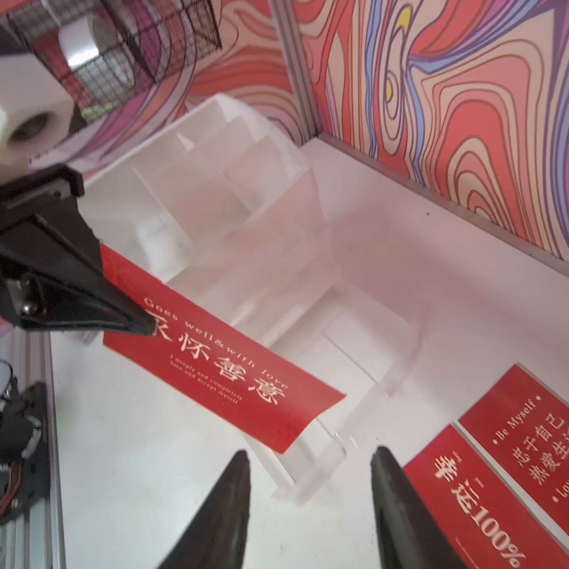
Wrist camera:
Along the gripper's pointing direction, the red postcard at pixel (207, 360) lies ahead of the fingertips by 95 mm.
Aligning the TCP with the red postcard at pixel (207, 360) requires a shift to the left.
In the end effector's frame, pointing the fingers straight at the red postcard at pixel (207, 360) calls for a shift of 68 mm left and 41 mm down.
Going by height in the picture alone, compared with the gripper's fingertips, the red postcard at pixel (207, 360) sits higher.
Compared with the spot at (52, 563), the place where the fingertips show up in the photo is higher.
